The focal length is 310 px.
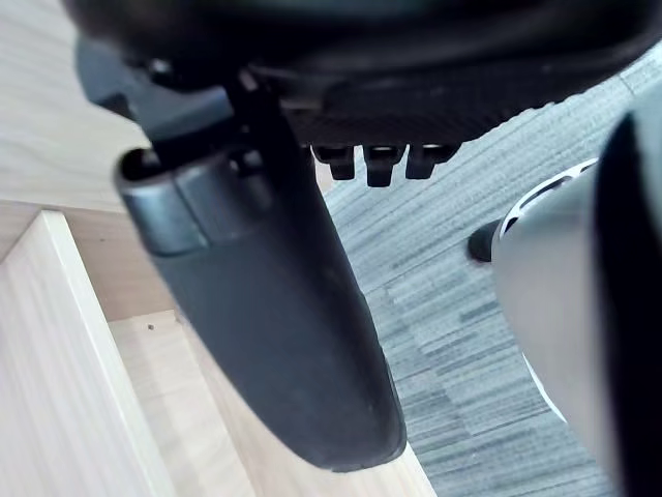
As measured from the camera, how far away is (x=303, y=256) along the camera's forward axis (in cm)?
4.9

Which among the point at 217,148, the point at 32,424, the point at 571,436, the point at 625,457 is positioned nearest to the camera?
the point at 217,148

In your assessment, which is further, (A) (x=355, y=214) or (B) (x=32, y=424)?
(A) (x=355, y=214)

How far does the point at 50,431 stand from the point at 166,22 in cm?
39.1

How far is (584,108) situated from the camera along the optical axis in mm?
497

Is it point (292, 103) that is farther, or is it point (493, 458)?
point (493, 458)

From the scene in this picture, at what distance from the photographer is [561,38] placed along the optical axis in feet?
0.140

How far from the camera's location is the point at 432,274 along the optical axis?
0.593m

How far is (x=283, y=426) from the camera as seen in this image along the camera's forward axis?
0.063 m

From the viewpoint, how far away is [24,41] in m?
0.179

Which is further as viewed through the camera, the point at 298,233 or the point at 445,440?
the point at 445,440

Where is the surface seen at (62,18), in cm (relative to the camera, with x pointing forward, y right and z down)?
(18.3, -16.5, -13.9)

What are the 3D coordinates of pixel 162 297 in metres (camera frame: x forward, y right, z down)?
(0.613, -0.341, 0.092)

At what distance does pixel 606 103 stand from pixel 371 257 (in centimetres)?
45.3

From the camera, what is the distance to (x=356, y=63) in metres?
0.043

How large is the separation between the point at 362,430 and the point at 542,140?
0.605 meters

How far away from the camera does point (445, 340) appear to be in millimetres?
587

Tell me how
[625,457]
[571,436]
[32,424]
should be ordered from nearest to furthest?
[625,457], [32,424], [571,436]

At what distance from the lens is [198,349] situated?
0.706 m

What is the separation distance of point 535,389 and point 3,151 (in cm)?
72.1

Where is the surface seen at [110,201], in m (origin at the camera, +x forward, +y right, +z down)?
(0.310, -0.225, -0.048)

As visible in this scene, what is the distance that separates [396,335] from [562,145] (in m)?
0.435

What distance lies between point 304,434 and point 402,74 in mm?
68
